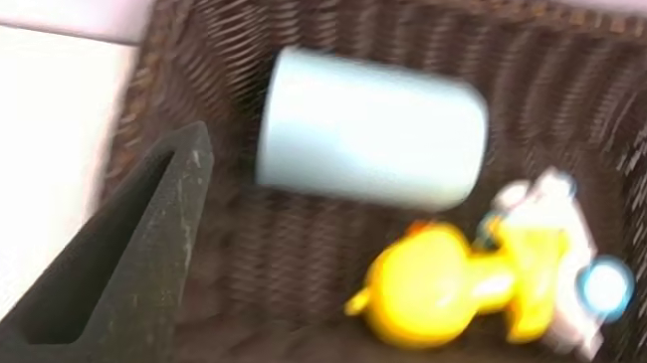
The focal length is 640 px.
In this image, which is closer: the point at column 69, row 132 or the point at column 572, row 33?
point at column 572, row 33

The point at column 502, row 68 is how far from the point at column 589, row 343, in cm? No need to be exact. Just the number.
15

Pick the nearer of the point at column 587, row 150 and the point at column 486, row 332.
point at column 486, row 332

